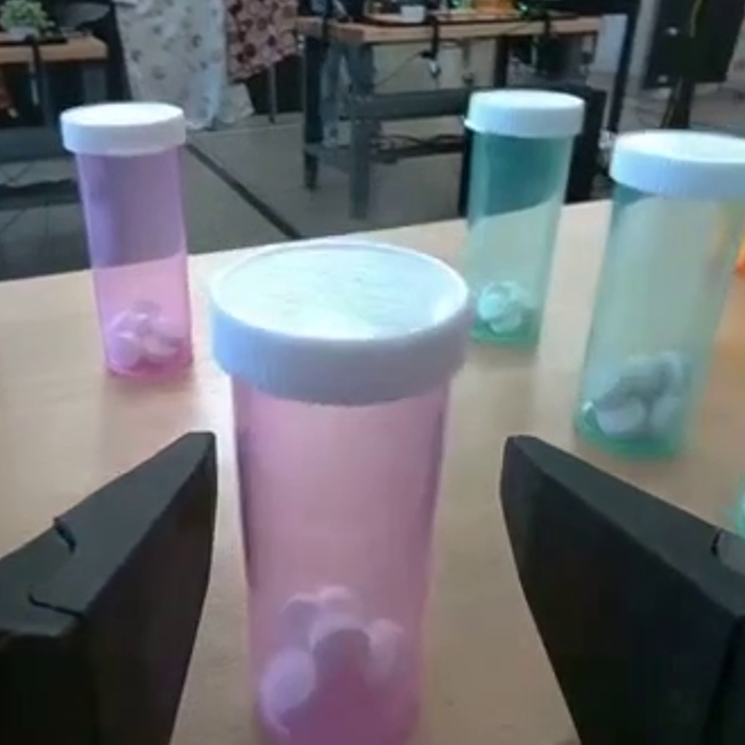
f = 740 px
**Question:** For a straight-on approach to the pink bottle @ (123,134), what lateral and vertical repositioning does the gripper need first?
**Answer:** 4.9 centimetres left; 4.4 centimetres up

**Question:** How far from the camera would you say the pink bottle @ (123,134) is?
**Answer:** approximately 15.5 centimetres

